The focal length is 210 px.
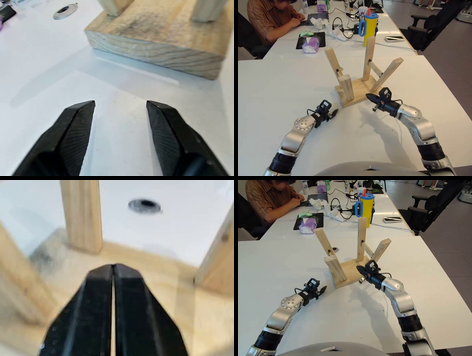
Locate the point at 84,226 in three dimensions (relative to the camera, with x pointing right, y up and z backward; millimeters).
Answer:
(-35, 44, -219)

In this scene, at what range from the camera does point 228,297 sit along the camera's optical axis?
0.206 metres

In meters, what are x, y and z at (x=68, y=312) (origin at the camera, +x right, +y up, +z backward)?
(-0.016, -0.015, -0.068)

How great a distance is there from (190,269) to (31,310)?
0.165 metres

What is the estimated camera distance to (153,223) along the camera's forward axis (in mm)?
333

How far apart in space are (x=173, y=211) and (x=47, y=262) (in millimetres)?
254

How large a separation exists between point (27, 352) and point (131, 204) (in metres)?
0.294

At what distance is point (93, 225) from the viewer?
215mm

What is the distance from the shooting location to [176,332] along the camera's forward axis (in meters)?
0.065

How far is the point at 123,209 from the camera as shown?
1.196 feet

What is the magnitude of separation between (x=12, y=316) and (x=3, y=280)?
0.177ft

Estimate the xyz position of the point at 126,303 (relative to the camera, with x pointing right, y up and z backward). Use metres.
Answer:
(0.003, -0.012, -0.069)

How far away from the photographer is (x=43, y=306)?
0.158 meters

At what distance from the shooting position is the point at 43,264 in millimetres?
217

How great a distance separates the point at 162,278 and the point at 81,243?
0.320 ft

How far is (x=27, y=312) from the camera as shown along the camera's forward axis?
159mm

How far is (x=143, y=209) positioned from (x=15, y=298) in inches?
10.87

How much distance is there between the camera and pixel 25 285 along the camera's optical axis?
13.8 centimetres
